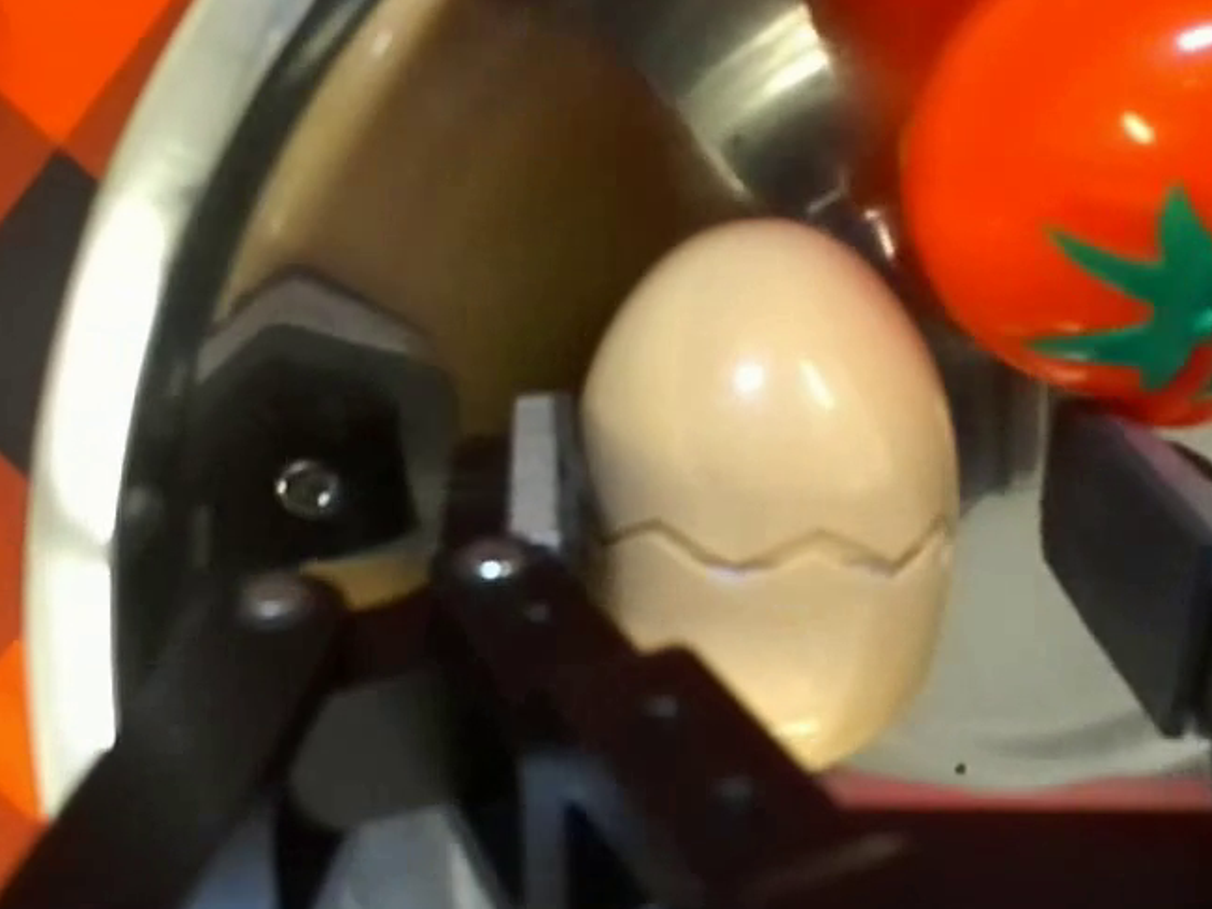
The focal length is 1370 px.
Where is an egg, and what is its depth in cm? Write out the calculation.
Location: (768, 435)
Opposite edges: (598, 505), (956, 483)
Span in the image = sqrt((956 - 598)**2 + (505 - 483)**2) = 359 px
Physical span ~ 3.7 cm
Distance = focal length * physical span / span in the image = 1370 * 3.7 / 359 = 14.1 cm
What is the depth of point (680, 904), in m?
0.08
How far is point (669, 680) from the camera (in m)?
0.10
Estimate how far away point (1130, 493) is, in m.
0.15
